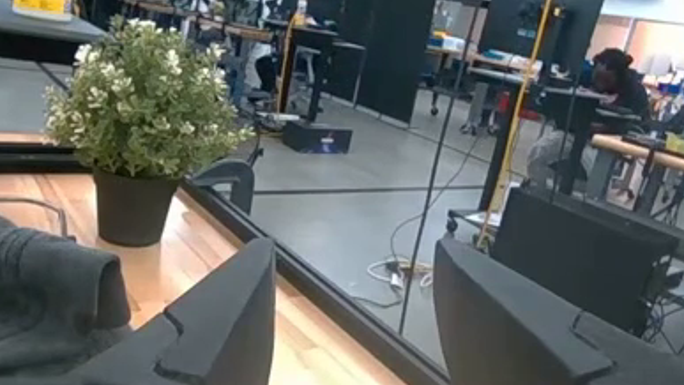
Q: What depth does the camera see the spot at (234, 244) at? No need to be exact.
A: 64 cm from the camera.
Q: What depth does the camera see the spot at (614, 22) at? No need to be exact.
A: 487 cm from the camera.
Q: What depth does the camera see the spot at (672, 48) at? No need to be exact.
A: 468 cm from the camera.
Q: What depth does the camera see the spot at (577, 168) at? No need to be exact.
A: 271 cm from the camera.
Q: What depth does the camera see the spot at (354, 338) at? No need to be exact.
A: 51 cm from the camera.
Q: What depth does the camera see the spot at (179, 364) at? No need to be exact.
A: 6 cm from the camera.
